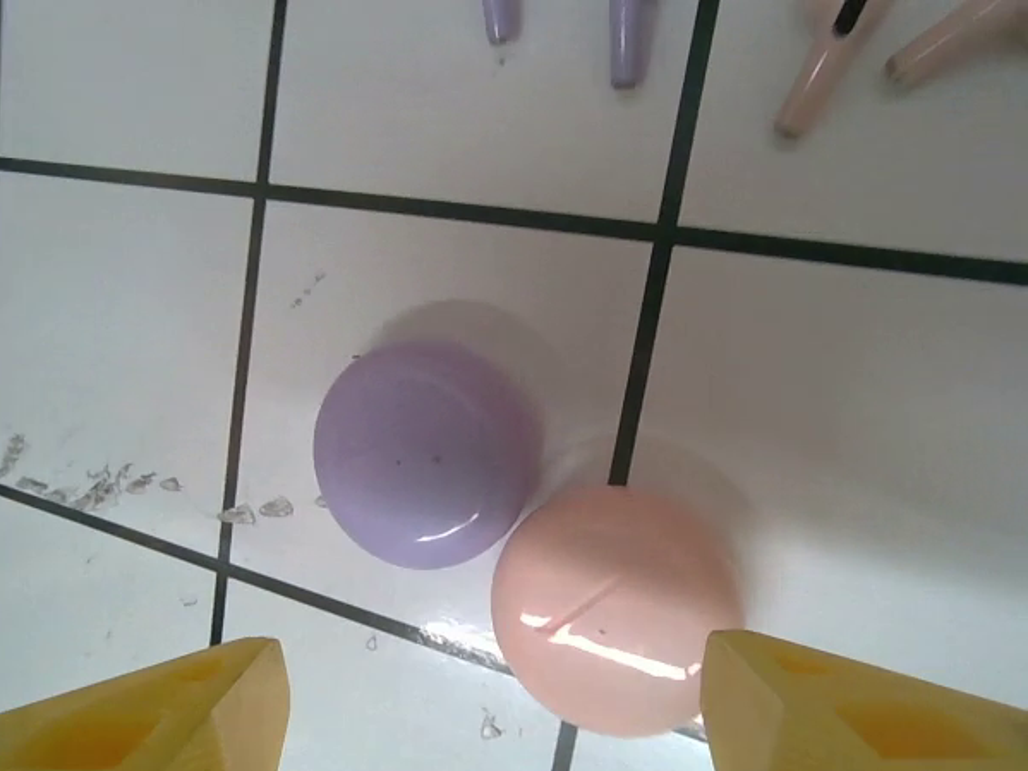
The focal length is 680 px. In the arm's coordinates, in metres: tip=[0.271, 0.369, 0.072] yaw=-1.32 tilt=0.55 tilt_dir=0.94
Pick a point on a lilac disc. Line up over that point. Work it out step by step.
Lilac disc: pixel (428, 437)
Going straight down, the gripper lands at: (573, 582)
Offset right in the image ≈ -0.029 m
Offset up in the image ≈ 0.029 m
Image right, in the arm's axes = (cos(yaw), sin(yaw)) = (cos(-1.32), sin(-1.32)) = (0.248, -0.969)
Image up, in the arm's axes = (-sin(yaw), cos(yaw)) = (0.969, 0.248)
Move = offset right × image right + offset up × image up = -0.029 × (0.248, -0.969) + 0.029 × (0.969, 0.248) = (0.021, 0.035) m
Target = tip + move = (0.271, 0.369) + (0.021, 0.035) = (0.292, 0.404) m
Length of the move = √(0.021² + 0.035²) = 0.041 m
Lined up to begin with (within 0.02 m)? 0.041 ≥ 0.02, so no
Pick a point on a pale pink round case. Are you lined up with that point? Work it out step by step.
Pale pink round case: pixel (613, 582)
Going straight down, the gripper lands at: (573, 582)
Offset right in the image ≈ 0.007 m
Offset up in the image ≈ 0.000 m
Image right, in the arm's axes = (cos(yaw), sin(yaw)) = (cos(-1.32), sin(-1.32)) = (0.248, -0.969)
Image up, in the arm's axes = (-sin(yaw), cos(yaw)) = (0.969, 0.248)
Move = offset right × image right + offset up × image up = 0.007 × (0.248, -0.969) + 0.000 × (0.969, 0.248) = (0.002, -0.007) m
Target = tip + move = (0.271, 0.369) + (0.002, -0.007) = (0.273, 0.362) m
Length of the move = √(0.002² + (-0.007)²) = 0.007 m
Lined up (within 0.02 m)? 0.007 < 0.02, so yes
